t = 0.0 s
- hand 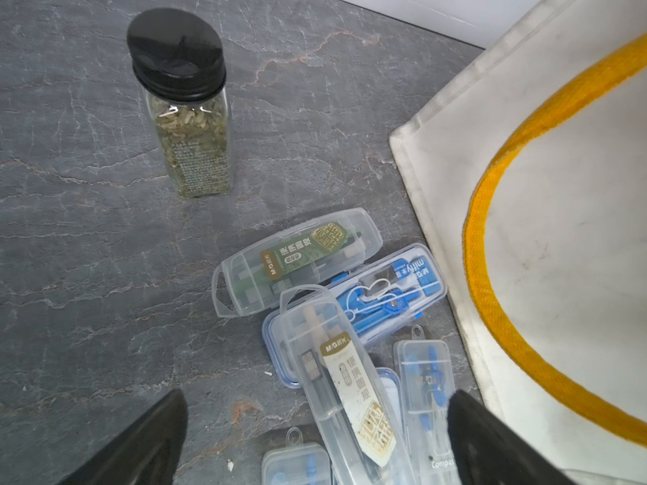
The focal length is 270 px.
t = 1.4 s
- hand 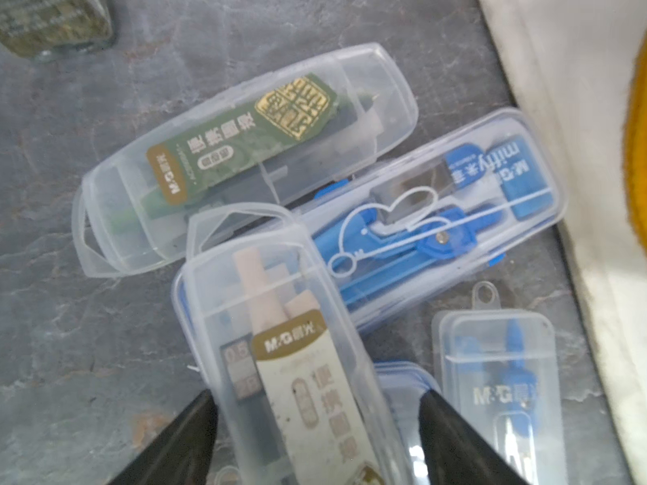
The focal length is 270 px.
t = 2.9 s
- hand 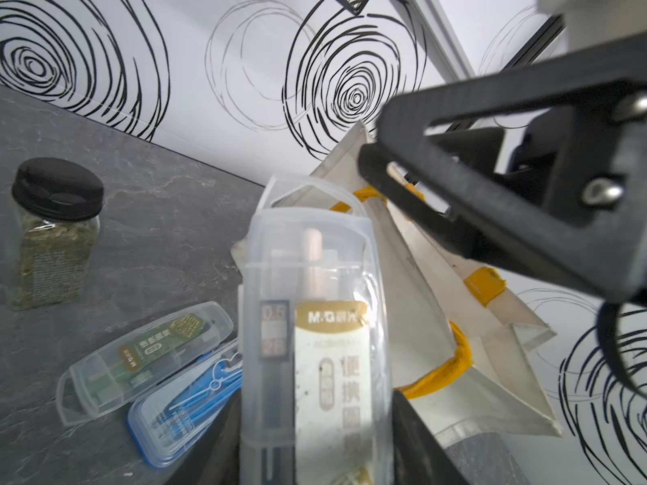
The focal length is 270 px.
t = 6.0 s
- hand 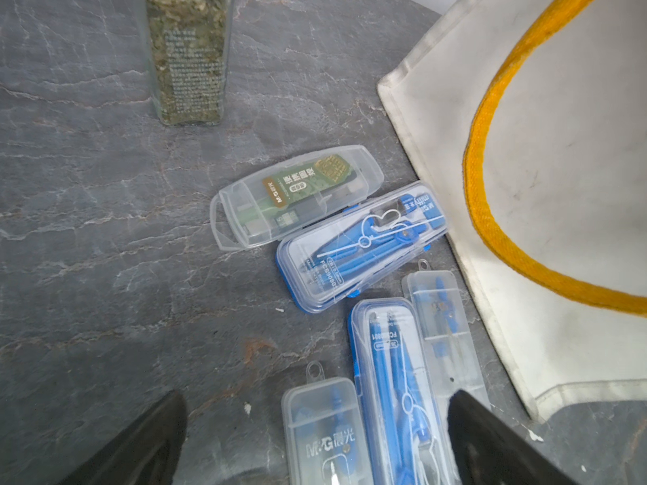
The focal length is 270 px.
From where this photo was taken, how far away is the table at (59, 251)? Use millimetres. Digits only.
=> 137
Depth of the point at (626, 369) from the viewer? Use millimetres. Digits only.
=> 204
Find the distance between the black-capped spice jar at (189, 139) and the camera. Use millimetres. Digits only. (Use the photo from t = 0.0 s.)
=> 152
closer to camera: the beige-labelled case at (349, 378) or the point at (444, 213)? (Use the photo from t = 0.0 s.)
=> beige-labelled case at (349, 378)
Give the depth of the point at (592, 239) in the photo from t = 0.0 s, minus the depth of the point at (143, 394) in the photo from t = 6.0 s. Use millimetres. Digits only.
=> 59
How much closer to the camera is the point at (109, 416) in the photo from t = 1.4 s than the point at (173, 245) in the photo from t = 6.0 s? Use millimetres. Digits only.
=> 56
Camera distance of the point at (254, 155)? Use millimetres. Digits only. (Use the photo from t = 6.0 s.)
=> 204
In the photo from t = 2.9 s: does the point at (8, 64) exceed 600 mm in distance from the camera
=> No
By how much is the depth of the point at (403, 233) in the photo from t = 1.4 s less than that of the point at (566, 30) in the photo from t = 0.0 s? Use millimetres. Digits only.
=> 62
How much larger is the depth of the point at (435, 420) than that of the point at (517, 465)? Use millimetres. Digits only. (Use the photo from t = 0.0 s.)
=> 134
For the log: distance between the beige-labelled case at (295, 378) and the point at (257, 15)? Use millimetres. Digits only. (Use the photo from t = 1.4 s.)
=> 145
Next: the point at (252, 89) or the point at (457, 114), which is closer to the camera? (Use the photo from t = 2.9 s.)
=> point at (457, 114)
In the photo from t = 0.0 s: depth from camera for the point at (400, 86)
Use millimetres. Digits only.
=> 332
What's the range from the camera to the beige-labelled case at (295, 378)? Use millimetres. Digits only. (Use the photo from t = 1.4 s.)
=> 76
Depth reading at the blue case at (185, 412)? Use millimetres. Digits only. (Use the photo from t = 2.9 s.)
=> 208
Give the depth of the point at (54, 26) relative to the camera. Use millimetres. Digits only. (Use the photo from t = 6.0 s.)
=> 176
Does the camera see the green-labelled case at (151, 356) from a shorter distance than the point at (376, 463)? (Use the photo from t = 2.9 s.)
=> No
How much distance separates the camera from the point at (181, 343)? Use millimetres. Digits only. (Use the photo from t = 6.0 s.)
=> 145
